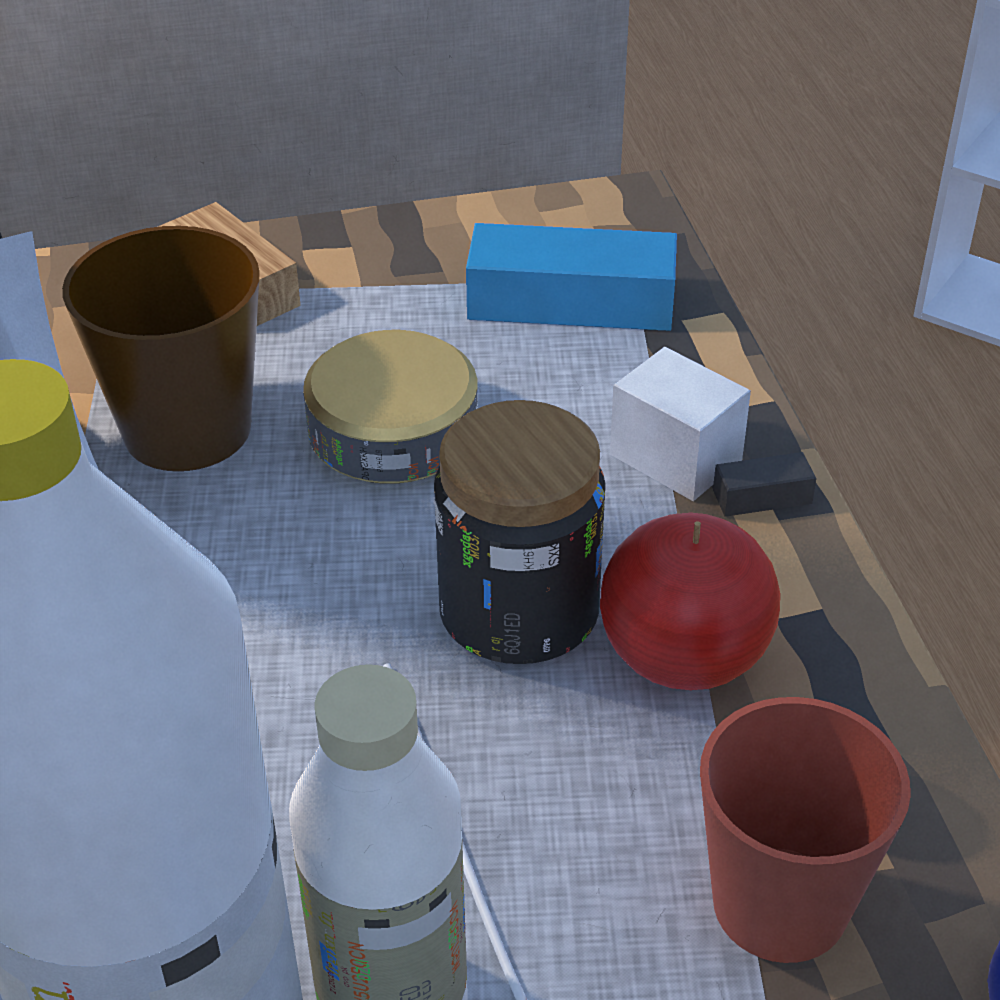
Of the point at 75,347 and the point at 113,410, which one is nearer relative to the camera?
the point at 113,410

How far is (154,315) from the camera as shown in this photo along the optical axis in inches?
32.65

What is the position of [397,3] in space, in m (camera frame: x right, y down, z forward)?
(-0.063, -0.307, 1.031)

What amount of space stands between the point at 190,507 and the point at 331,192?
37.9cm

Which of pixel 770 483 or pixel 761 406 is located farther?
pixel 761 406

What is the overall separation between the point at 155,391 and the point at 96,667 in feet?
1.318

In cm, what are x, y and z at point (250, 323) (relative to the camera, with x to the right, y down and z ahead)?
(-11.6, -8.2, 77.7)

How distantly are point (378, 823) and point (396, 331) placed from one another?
385mm

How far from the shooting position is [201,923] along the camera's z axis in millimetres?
444

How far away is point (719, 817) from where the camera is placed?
0.567m

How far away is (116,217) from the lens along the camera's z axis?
1.087m

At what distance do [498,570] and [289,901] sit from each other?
15.3 centimetres

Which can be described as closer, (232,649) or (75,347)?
(232,649)

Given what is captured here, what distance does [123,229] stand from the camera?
1.094m

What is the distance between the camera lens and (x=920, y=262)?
2.542m

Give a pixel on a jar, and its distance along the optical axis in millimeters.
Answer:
(519, 531), 665 millimeters

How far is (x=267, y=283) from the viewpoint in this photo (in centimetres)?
88.8

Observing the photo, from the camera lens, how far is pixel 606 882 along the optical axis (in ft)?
2.098

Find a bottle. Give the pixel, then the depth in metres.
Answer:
(379, 848), 0.502 metres
